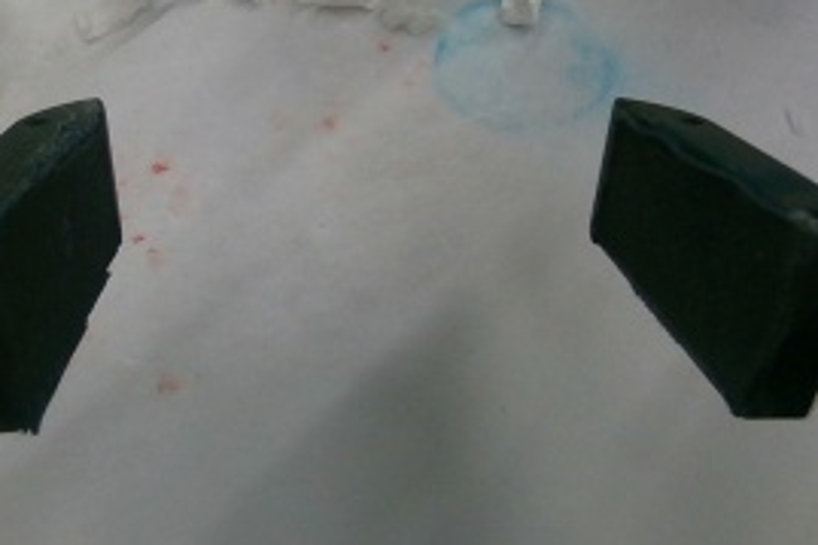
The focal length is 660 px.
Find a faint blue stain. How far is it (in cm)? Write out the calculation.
Location: (524, 80)
Edge pixels: (436, 62), (618, 62)
Size in pixels = 618 − 436 = 182 px
Physical size ≈ 4.6 cm
Distance from the camera = focal length × physical size ÷ size in pixels = 660 × 4.6 ÷ 182 = 16.7 cm
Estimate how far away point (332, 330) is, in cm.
14.0
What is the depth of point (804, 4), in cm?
16.6
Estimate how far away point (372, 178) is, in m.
0.160
